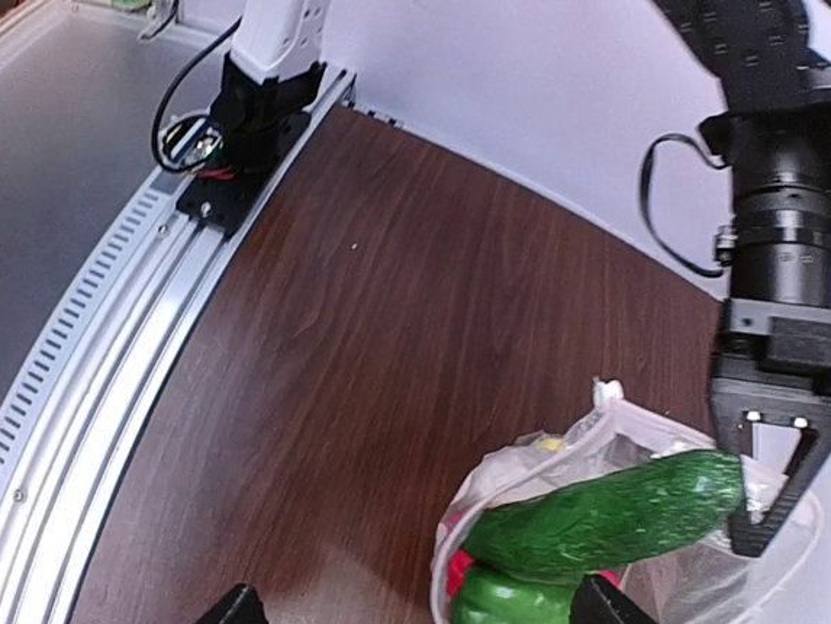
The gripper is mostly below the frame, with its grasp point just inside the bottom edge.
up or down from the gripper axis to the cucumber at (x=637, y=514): down
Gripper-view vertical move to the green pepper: down
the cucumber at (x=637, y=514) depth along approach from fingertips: 62 mm
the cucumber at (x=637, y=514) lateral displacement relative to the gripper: 83 mm right
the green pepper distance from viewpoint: 221 mm
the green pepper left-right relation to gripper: right
